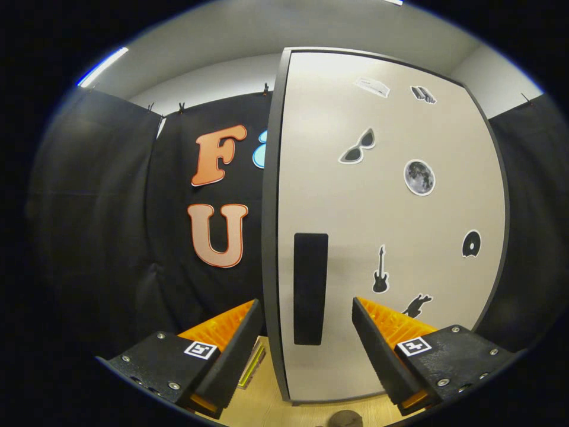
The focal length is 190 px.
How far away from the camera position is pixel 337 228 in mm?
193

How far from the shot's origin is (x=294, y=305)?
6.69 inches

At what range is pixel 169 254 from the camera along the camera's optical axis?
2.909 feet

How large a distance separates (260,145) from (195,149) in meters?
0.373

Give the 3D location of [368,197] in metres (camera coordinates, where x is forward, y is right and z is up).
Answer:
(0.189, 0.088, 0.020)

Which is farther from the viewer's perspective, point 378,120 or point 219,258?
point 219,258

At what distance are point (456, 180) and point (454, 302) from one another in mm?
194

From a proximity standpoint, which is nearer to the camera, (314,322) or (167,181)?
(314,322)

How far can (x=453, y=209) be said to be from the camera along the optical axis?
6.69 inches

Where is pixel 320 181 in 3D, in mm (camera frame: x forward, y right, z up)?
(198, 37, 38)

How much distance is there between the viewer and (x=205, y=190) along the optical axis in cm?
87.5

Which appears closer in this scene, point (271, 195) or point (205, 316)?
point (271, 195)

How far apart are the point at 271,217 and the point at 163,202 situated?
962 mm

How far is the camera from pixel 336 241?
19.3 centimetres

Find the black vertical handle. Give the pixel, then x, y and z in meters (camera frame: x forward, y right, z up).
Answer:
[310,289], at (0.166, 0.023, -0.080)

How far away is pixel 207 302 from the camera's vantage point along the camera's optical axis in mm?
852

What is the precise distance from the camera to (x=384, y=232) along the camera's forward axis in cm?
18.5

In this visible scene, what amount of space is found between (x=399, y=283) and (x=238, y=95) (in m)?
1.184
